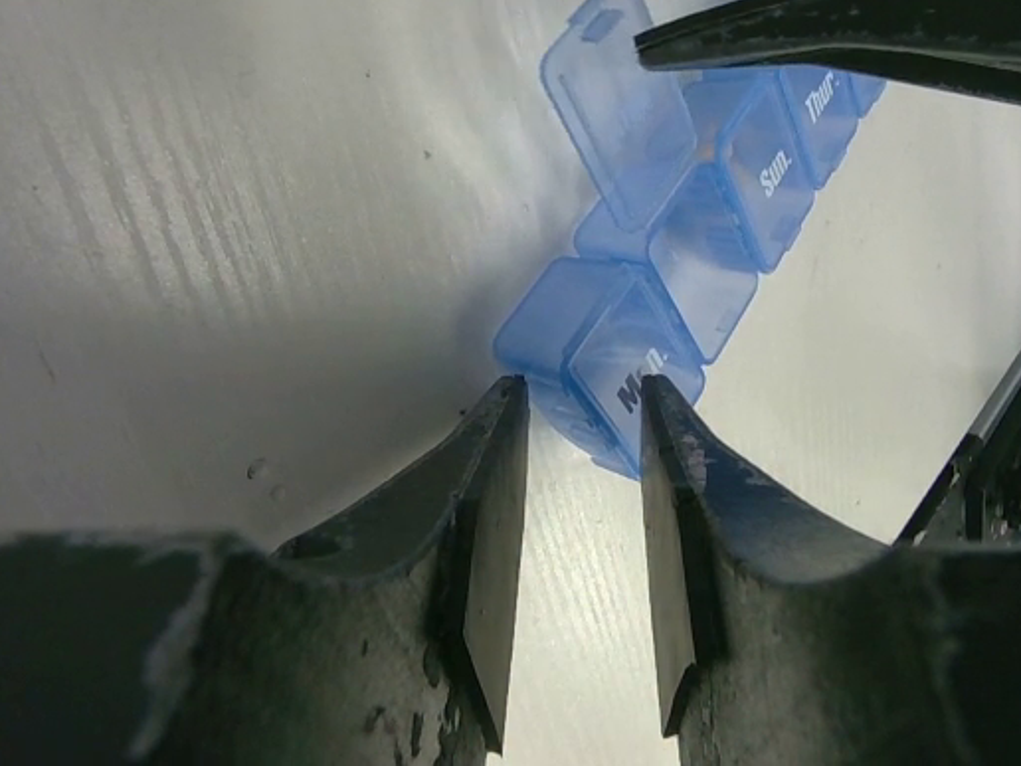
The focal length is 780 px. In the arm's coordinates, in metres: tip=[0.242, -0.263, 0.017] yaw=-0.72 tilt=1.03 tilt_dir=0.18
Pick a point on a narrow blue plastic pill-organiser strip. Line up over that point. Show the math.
Narrow blue plastic pill-organiser strip: pixel (705, 171)
Where the gripper would land: (579, 389)
Error right in the picture ≈ 0.025 m
Error up in the picture ≈ 0.042 m
Picture right, in the arm's axes = (cos(yaw), sin(yaw)) = (cos(-0.72), sin(-0.72)) = (0.752, -0.659)
Picture up, in the arm's axes = (-sin(yaw), cos(yaw)) = (0.659, 0.752)
Move = error right * picture right + error up * picture up = 0.025 * (0.752, -0.659) + 0.042 * (0.659, 0.752) = (0.046, 0.015) m
Target = tip + move = (0.242, -0.263) + (0.046, 0.015) = (0.288, -0.248) m
Length of the move = sqrt(0.046^2 + 0.015^2) = 0.048 m
Lined up already (within 0.02 m)? 0.048 >= 0.02, so no
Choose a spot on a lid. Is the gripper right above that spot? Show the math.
Lid: pixel (626, 117)
Where the gripper would land: (579, 389)
Error right in the picture ≈ 0.007 m
Error up in the picture ≈ 0.051 m
Picture right, in the arm's axes = (cos(yaw), sin(yaw)) = (cos(-0.72), sin(-0.72)) = (0.752, -0.659)
Picture up, in the arm's axes = (-sin(yaw), cos(yaw)) = (0.659, 0.752)
Move = error right * picture right + error up * picture up = 0.007 * (0.752, -0.659) + 0.051 * (0.659, 0.752) = (0.039, 0.034) m
Target = tip + move = (0.242, -0.263) + (0.039, 0.034) = (0.281, -0.229) m
Length of the move = sqrt(0.039^2 + 0.034^2) = 0.052 m
Lined up (within 0.02 m)? 0.052 >= 0.02, so no
